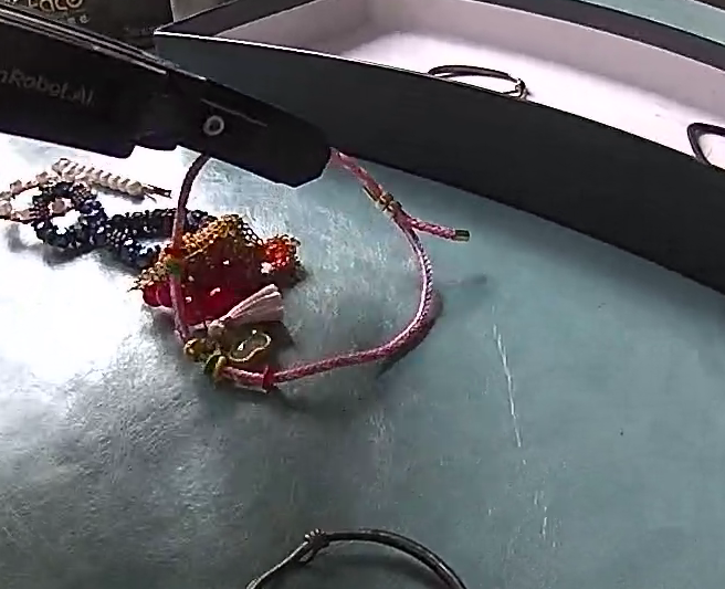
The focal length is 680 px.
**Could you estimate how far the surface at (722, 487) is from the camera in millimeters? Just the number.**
142

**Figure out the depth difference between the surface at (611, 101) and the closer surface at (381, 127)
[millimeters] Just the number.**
68

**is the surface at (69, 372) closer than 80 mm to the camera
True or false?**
false

